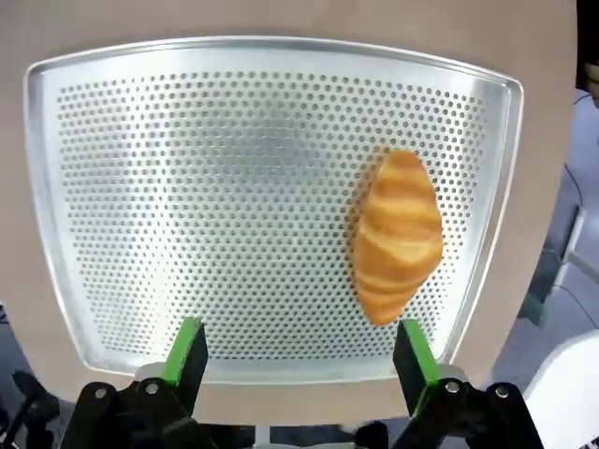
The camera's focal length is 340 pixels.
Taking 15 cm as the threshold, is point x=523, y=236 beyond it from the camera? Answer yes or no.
yes
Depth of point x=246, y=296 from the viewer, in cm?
28.4 cm
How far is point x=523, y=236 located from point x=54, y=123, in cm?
43.6 cm
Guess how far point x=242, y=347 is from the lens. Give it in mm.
309 mm
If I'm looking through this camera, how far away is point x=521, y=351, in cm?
161.4 cm
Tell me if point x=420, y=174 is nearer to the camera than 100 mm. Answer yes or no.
no
